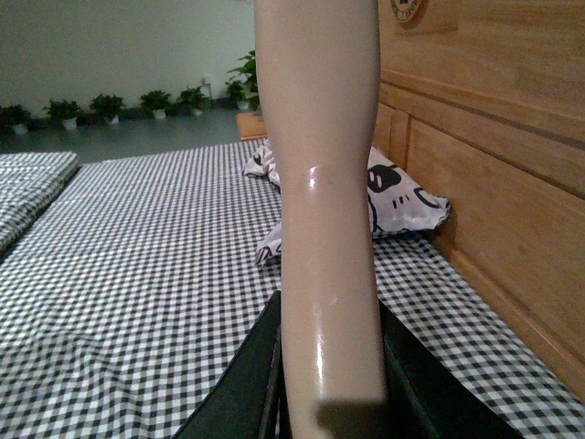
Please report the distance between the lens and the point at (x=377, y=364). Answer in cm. About 8 cm.
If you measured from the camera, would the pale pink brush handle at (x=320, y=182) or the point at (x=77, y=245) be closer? The pale pink brush handle at (x=320, y=182).
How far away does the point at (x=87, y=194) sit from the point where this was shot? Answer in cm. About 117 cm.
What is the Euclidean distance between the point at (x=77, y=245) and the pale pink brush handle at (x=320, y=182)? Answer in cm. About 98 cm.
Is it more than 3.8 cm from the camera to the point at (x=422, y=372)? Yes.
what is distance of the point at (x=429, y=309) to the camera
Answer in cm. About 64 cm.
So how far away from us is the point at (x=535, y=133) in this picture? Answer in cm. About 50 cm.
